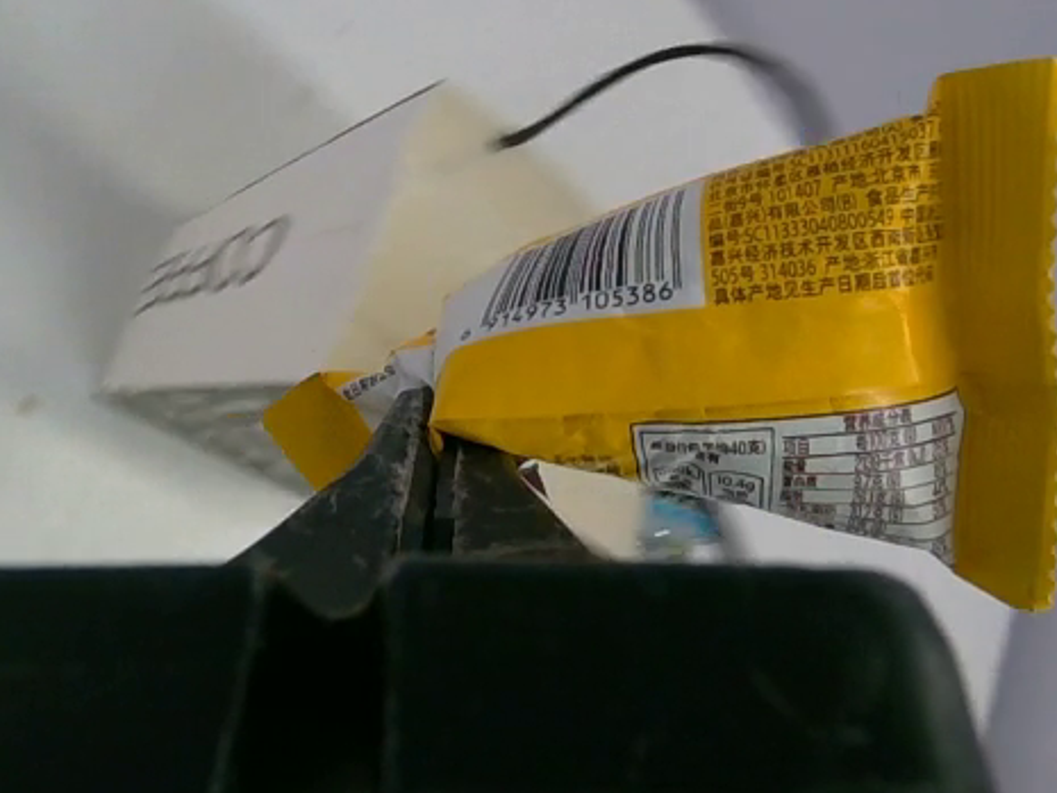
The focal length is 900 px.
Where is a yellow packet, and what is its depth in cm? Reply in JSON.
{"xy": [805, 332], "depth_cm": 10.2}
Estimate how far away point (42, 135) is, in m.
0.397
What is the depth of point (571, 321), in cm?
11.8
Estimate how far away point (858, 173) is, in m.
0.104
